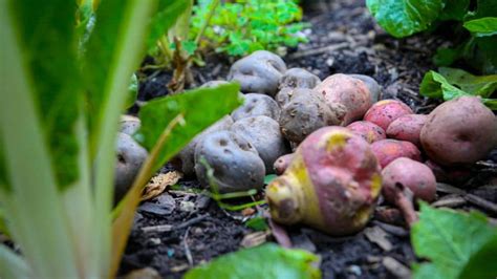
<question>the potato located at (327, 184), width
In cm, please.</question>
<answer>I'd say 7.0 cm.</answer>
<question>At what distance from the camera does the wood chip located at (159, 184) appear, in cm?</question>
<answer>The camera is 69.0 cm from the wood chip located at (159, 184).</answer>
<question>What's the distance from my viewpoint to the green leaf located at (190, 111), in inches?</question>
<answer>Estimated at 22.4 in.</answer>
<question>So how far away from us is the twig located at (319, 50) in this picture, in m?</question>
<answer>Roughly 0.986 m.</answer>
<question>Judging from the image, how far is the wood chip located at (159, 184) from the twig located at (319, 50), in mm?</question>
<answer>roughly 363 mm</answer>
